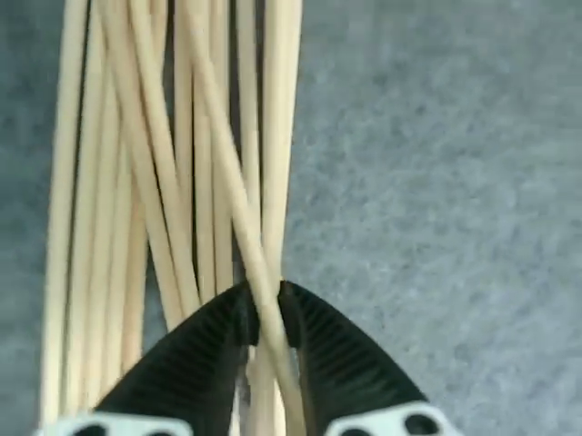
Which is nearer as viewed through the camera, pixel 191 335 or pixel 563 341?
pixel 191 335

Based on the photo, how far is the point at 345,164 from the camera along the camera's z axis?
0.503ft

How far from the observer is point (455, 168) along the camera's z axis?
160 millimetres

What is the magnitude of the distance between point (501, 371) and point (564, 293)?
4.1 centimetres

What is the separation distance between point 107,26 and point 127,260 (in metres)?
0.071

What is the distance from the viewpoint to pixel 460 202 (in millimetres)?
161

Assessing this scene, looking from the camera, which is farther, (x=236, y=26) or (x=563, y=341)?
(x=563, y=341)

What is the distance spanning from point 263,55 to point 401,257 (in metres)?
0.088

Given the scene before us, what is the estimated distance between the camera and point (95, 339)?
0.124 meters

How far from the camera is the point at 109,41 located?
4.84 inches

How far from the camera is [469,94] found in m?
0.159

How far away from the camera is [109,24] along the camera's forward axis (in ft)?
0.407

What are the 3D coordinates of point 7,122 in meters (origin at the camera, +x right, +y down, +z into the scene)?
(-0.097, -0.032, 0.135)

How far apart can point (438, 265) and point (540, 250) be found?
44 mm

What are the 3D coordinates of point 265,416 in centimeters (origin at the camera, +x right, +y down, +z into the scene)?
(-1.2, 6.4, 13.2)

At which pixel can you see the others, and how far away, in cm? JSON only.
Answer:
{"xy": [119, 182], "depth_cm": 12.4}

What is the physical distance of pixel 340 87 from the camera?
5.98 inches

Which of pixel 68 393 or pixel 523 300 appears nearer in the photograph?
pixel 68 393
